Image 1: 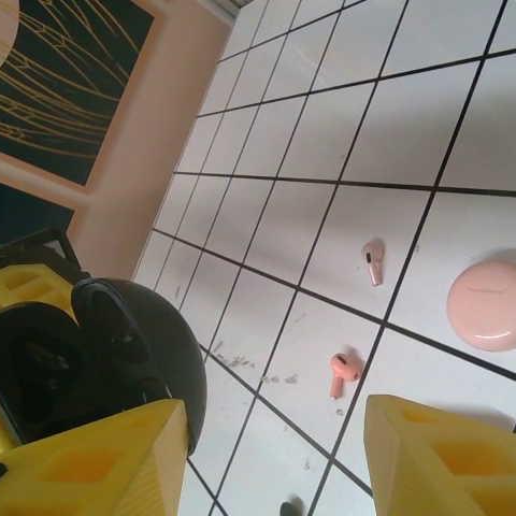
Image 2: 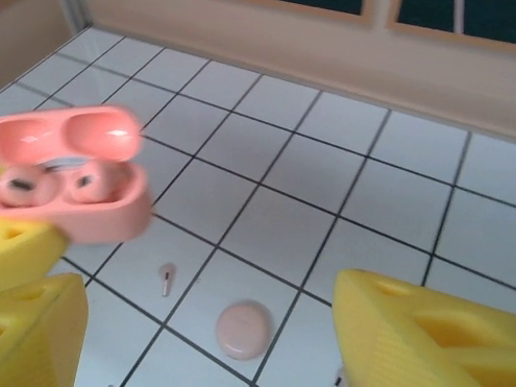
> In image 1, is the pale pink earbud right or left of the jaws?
right
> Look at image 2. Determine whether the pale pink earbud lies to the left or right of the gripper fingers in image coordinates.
left
